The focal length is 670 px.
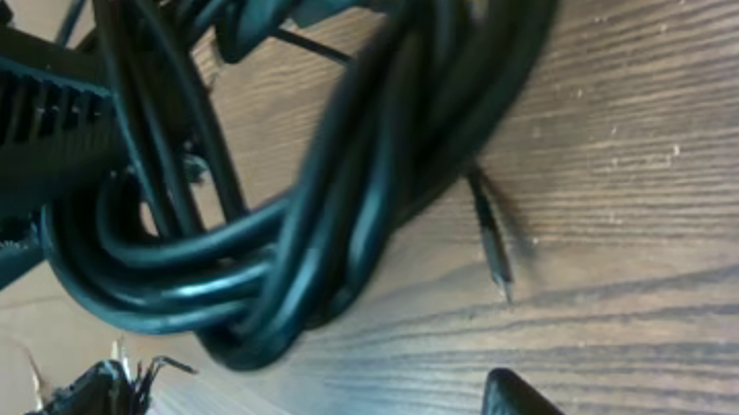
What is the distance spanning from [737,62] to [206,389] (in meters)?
0.540

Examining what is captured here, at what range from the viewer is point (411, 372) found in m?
0.350

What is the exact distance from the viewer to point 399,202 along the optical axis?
91mm

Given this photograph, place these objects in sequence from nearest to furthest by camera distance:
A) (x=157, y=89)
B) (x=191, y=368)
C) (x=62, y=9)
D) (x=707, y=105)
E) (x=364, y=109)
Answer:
(x=364, y=109)
(x=157, y=89)
(x=707, y=105)
(x=191, y=368)
(x=62, y=9)

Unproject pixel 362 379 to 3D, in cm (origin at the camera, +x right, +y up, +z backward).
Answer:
(-0.5, -9.7, -38.9)

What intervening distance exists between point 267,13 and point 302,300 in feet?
0.242

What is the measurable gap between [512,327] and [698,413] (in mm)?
77

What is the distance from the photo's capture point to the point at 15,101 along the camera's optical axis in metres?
0.132

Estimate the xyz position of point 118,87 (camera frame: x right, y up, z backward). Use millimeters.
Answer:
(-47, 22, -120)

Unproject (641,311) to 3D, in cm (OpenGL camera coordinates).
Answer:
(9.1, -3.4, -23.4)

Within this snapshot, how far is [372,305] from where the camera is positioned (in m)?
0.368

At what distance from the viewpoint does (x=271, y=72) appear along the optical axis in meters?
0.417

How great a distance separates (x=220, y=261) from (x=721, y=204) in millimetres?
165

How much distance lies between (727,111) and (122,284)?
17.5cm

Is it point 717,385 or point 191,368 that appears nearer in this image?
point 717,385

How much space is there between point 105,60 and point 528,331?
208 mm

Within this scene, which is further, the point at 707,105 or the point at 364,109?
the point at 707,105

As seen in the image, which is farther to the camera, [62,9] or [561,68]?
[62,9]

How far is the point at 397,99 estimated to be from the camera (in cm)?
9.2

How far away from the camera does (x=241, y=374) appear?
54.3 centimetres

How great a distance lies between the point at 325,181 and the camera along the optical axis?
90mm

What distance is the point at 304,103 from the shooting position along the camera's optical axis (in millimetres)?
390

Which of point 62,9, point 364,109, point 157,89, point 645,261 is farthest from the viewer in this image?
point 62,9
